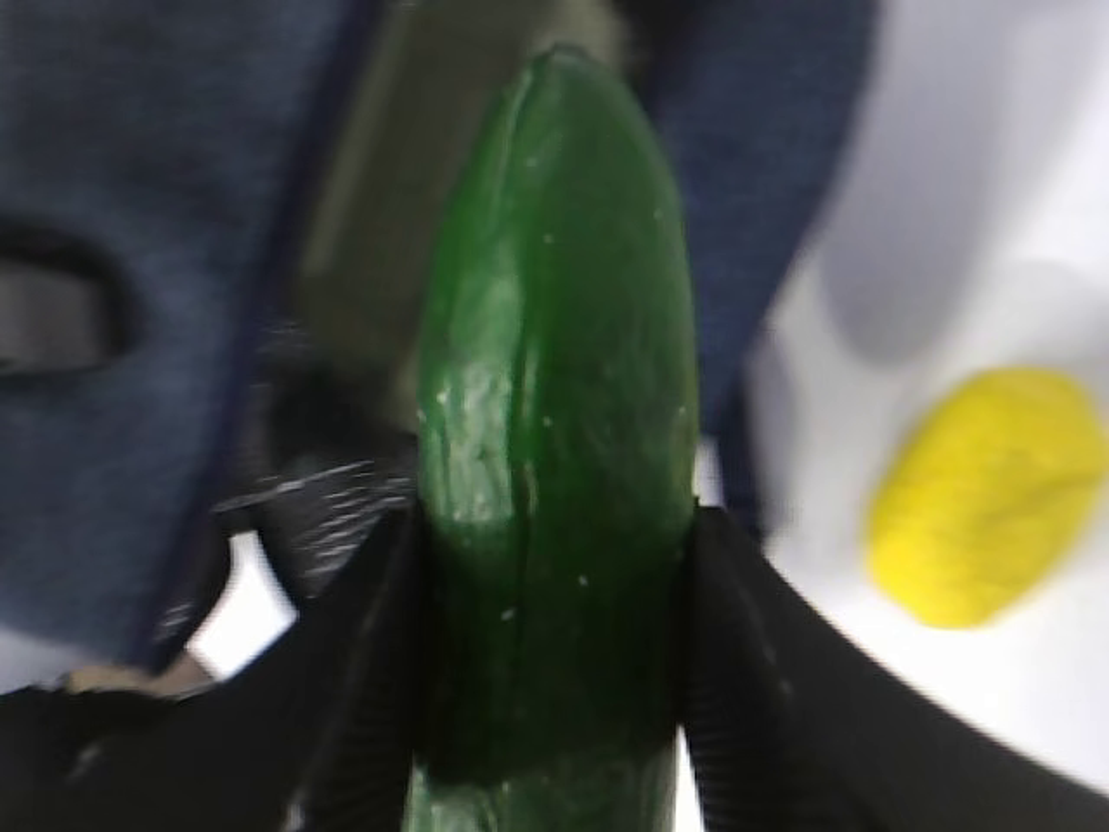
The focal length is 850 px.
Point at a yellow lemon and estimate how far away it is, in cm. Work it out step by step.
Position in the image: (988, 494)
Endpoints: (904, 608), (1071, 380)
Size in pixels = √((1071 − 904)² + (608 − 380)²) = 283 px
Real size ≈ 7.0 cm
Depth = focal length × real size ÷ size in pixels = 850 × 7.0 ÷ 283 = 21.0 cm
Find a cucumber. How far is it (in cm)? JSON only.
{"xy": [560, 359], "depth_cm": 9.2}
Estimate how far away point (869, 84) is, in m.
0.24
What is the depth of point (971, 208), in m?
0.23
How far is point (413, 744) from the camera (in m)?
0.10
